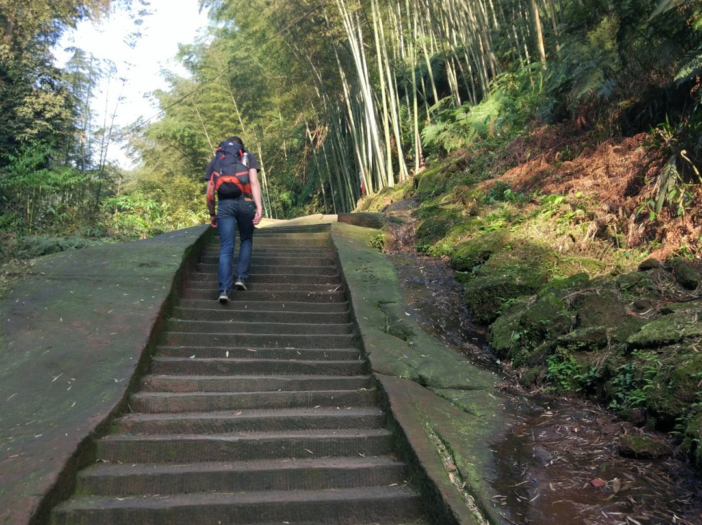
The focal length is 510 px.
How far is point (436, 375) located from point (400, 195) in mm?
8057

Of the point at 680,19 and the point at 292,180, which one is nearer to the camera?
the point at 680,19

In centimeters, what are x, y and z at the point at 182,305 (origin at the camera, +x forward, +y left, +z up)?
(478, 158, -40)

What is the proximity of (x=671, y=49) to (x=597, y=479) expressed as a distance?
4080mm

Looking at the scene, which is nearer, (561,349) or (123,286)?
(561,349)

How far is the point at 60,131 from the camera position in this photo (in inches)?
473

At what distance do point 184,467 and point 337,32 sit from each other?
1115cm

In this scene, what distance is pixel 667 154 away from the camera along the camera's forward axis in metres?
4.65

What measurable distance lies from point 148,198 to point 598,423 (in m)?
10.6

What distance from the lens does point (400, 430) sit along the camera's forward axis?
2.95m

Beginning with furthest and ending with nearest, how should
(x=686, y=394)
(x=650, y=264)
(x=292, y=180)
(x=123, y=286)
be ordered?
(x=292, y=180) → (x=123, y=286) → (x=650, y=264) → (x=686, y=394)

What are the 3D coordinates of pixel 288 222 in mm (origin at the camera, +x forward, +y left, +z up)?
(9578, 1178, 751)

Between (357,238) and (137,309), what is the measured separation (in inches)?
128

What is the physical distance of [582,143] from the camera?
6.29 m

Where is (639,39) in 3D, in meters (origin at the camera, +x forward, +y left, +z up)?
(5.21, -2.95, 2.28)

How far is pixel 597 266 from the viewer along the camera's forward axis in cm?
452

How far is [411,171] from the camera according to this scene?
13.7 m

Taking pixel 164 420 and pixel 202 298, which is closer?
pixel 164 420

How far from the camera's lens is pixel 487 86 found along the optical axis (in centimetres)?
1052

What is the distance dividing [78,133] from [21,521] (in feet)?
38.3

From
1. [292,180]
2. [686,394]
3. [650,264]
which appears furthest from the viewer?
[292,180]

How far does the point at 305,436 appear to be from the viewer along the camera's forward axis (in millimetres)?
3031

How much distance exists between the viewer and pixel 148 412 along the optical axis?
3.32 meters
